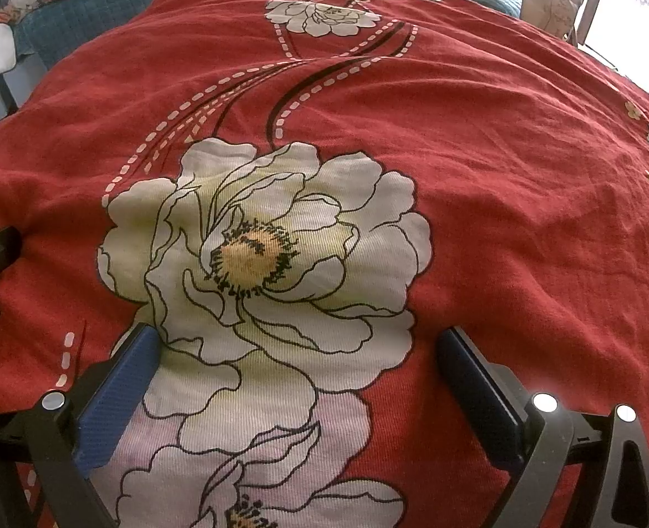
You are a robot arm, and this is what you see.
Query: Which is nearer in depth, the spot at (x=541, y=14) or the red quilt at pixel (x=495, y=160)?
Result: red quilt at pixel (x=495, y=160)
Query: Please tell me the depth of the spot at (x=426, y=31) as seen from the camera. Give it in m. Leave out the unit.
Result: 0.212
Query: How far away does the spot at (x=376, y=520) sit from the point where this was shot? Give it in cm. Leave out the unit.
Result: 7.5
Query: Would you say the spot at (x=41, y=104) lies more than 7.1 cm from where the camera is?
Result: yes
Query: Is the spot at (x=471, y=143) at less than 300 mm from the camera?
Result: yes
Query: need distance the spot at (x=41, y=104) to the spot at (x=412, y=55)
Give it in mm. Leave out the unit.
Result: 261
